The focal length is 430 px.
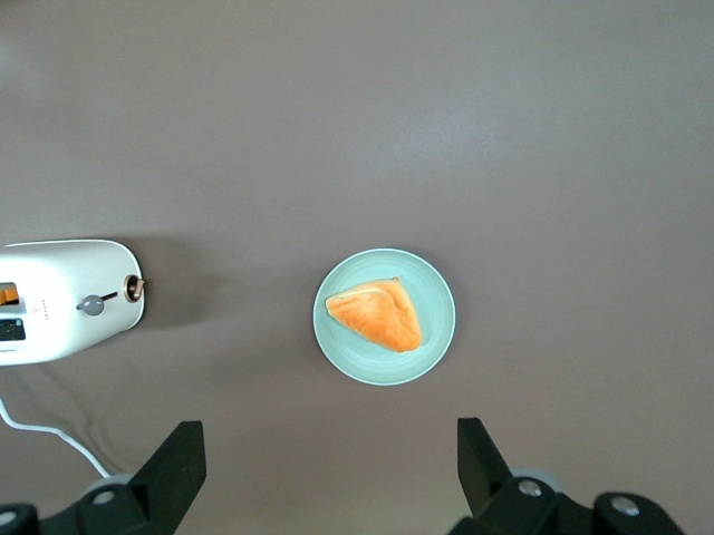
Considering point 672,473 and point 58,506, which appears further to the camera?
point 58,506

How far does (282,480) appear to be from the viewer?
0.674m

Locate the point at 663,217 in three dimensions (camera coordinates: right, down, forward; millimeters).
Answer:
(415, -70, 586)

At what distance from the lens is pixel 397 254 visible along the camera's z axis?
1.962 feet

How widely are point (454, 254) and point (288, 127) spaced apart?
0.953ft

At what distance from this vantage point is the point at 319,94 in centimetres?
58.1

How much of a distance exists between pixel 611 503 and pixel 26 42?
0.802m

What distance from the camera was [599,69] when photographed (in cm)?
56.1

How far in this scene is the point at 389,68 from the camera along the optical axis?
572mm

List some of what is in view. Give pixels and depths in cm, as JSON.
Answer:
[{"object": "button", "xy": [90, 304], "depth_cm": 48.8}]

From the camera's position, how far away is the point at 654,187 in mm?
581

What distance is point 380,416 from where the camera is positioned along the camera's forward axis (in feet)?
2.129

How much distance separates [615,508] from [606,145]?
0.601 m

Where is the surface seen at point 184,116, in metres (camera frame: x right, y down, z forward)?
(-0.246, -0.212, 0.594)

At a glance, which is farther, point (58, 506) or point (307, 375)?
point (58, 506)

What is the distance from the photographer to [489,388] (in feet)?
2.083

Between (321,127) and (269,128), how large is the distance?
73 mm

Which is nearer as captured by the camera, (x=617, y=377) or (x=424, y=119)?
(x=424, y=119)
